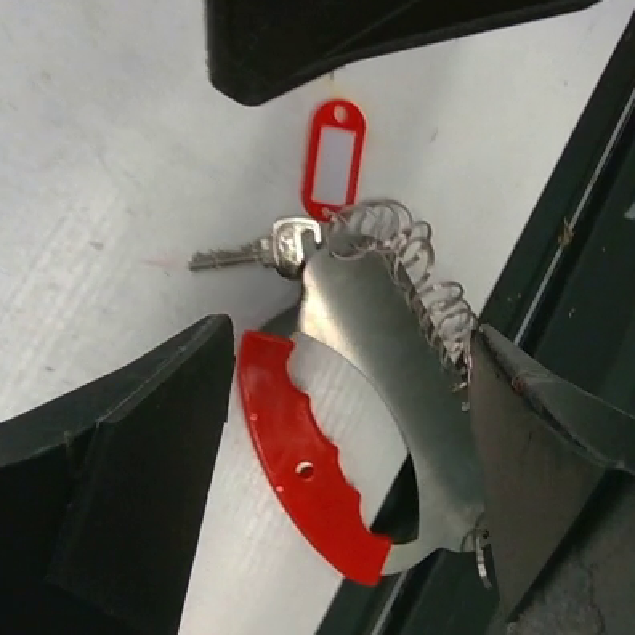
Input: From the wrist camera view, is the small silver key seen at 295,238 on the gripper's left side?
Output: yes
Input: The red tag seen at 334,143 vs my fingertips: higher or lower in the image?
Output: higher
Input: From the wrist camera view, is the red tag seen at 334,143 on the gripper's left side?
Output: yes
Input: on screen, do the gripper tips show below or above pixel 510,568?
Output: above
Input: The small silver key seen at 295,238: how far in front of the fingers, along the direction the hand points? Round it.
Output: 8 centimeters
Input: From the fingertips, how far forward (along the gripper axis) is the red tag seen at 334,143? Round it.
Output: 11 centimeters
